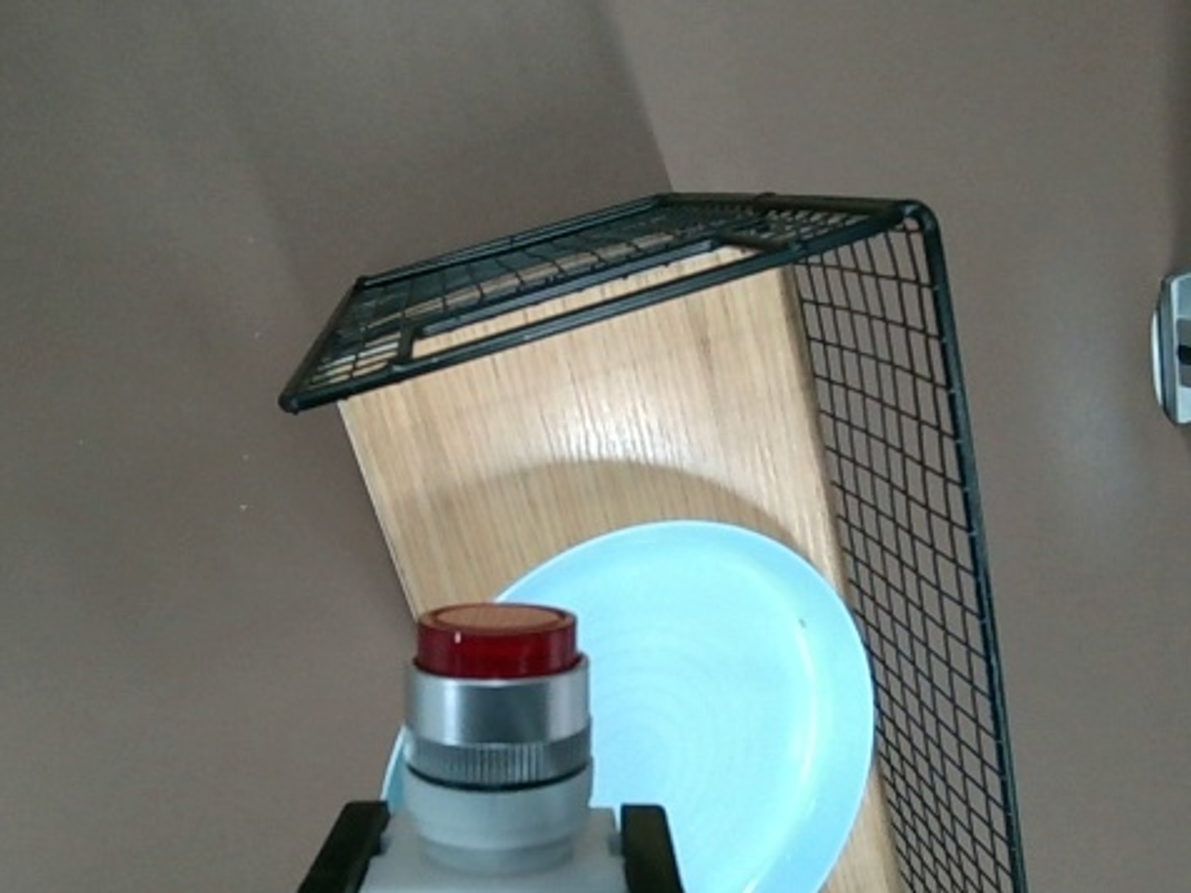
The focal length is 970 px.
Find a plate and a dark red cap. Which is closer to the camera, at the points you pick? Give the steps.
Plate: at (731, 679), depth ≈ 35.6 cm
Dark red cap: at (474, 639), depth ≈ 14.0 cm
Depths: 14.0 < 35.6
Closer to the camera: dark red cap
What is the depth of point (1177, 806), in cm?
61.8
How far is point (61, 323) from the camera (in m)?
0.439
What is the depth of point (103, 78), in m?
0.410
